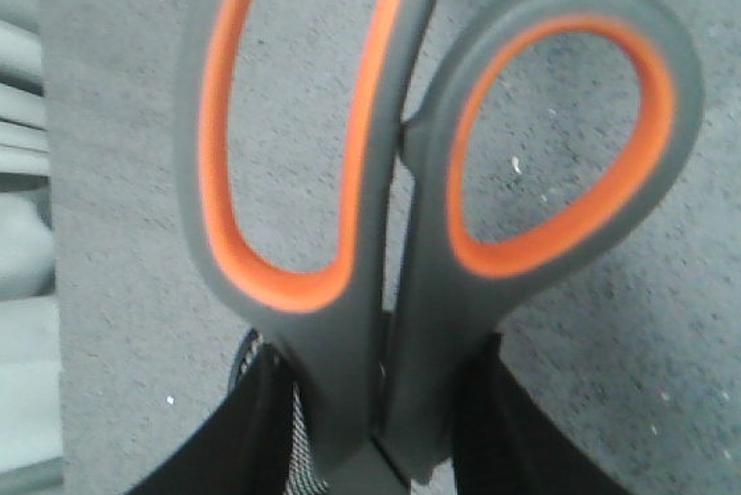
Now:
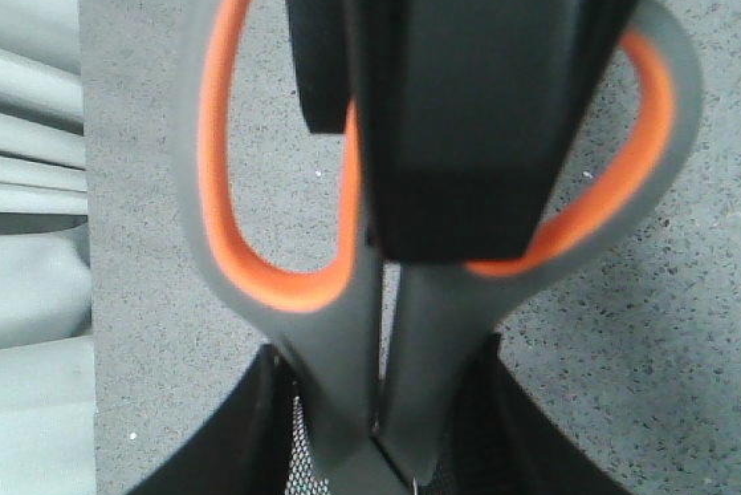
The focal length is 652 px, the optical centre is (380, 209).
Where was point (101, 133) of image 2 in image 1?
[62, 90]
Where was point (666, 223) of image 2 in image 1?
hidden
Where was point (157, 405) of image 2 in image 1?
[124, 359]
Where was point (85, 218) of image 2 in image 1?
[46, 179]
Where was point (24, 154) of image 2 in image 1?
out of view
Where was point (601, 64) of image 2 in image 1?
moved
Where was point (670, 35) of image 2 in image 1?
moved
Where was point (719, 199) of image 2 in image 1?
hidden
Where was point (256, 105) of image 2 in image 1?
hidden
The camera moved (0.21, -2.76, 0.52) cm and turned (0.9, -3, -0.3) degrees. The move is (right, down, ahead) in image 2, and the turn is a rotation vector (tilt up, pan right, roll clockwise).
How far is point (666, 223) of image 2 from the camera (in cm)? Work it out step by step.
Same point in image 1: hidden, so can't triangulate
Depth ≈ 30.8 cm
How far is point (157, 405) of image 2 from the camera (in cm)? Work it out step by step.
Same point in image 1: (124, 359)
Lens distortion: small
With the camera's turn undone = (124, 359) rotated by (-0.9, 3, 0.3) degrees = (161, 366)
Shift in y = 366 − 405 = -39 px
Pixels from centre = 366 − 209 = 157 px
Depth = (focal length × move down − pixels from centre × move ahead) ÷ shift = (652 × (-2.76) − 157 × 0.52) ÷ (-39) = (-1799.52 − 81.64) ÷ (-39) = -1881.16 ÷ (-39) = 48.2 cm
